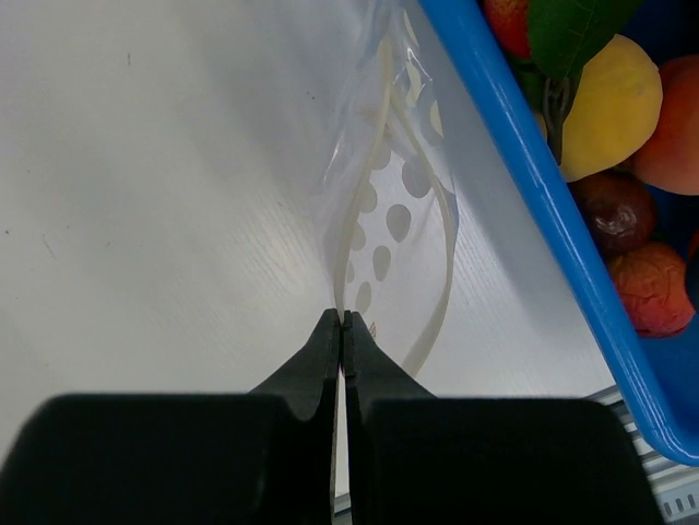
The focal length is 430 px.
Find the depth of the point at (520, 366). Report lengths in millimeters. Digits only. 353
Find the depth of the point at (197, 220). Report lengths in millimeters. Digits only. 313
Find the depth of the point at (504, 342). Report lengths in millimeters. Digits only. 346
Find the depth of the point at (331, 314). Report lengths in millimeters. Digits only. 142
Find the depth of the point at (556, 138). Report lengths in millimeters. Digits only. 196
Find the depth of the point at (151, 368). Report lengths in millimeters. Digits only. 354
